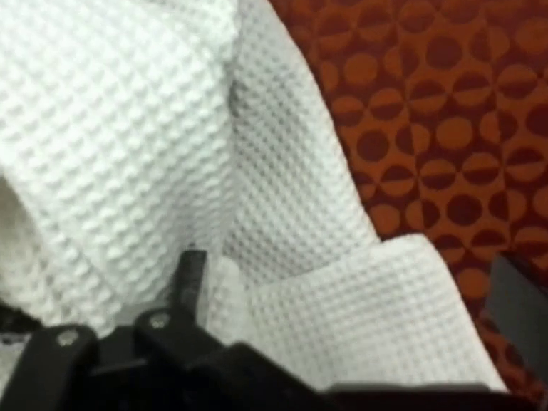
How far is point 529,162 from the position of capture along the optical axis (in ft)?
0.64

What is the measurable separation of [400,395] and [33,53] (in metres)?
0.11

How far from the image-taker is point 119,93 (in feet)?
0.41

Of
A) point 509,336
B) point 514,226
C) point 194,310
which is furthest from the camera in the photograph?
point 514,226

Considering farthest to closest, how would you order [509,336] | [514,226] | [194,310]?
[514,226], [509,336], [194,310]

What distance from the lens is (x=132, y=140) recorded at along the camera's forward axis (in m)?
0.13

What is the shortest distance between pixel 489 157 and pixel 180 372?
0.15 meters

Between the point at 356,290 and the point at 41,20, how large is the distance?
0.462 feet

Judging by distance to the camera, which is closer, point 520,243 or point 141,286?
point 141,286

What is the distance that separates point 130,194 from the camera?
13.1 centimetres

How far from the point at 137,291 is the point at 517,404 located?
0.304ft

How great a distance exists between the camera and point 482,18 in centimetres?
18.8

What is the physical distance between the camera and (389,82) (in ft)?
0.66

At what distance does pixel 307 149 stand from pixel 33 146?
10.2 centimetres

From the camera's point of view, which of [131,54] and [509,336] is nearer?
[131,54]

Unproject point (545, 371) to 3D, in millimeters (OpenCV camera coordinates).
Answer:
(67, 41, 135)

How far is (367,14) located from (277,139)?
0.187 feet

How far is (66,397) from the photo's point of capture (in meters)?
0.09

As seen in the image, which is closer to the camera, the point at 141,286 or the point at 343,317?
the point at 141,286

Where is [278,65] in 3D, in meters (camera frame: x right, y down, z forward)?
(0.002, -0.050, 0.187)

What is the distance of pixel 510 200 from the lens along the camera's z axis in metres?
0.20

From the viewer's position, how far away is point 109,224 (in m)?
0.13

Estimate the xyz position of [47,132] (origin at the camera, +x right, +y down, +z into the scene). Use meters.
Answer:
(-0.054, -0.017, 0.123)
